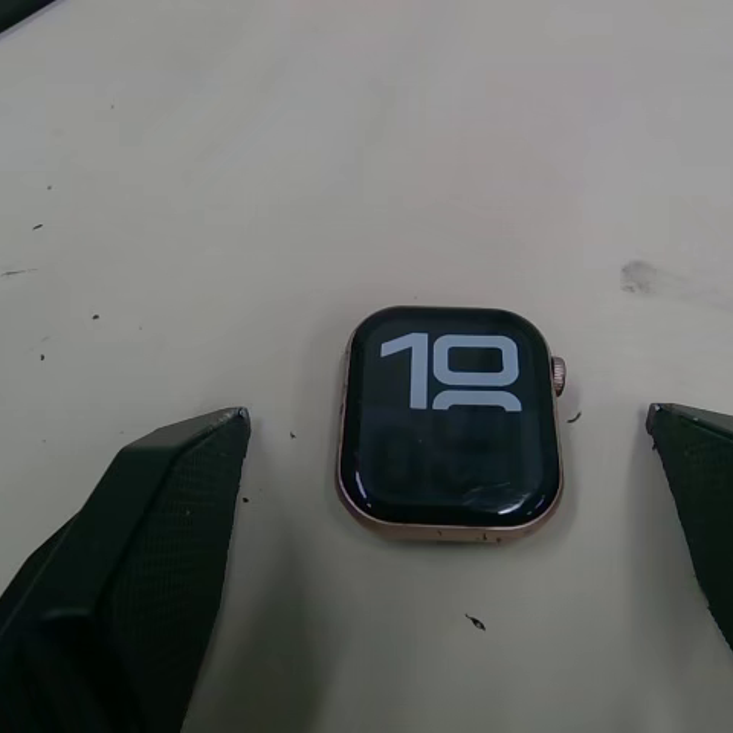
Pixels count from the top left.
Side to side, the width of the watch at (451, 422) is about 3 centimeters.
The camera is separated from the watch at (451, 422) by 9 centimeters.
